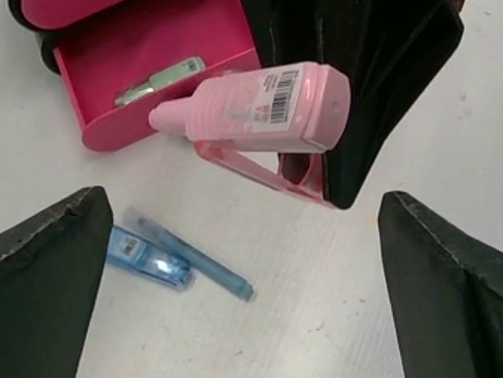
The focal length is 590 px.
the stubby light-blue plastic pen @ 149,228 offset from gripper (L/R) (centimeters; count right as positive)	-8
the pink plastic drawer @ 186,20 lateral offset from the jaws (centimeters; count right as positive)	-7
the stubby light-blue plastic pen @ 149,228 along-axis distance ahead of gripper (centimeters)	15
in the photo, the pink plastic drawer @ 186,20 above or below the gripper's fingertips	above
